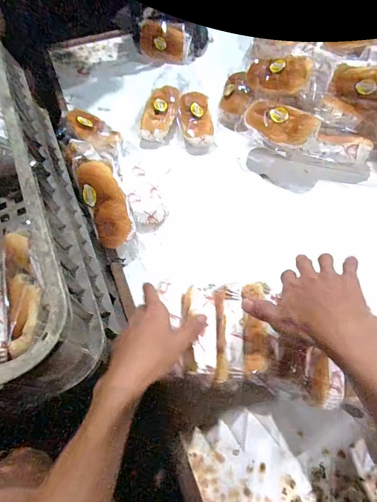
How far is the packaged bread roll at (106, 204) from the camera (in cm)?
52.3
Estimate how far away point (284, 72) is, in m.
0.610
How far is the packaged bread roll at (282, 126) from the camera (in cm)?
57.7
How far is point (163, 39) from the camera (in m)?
0.801
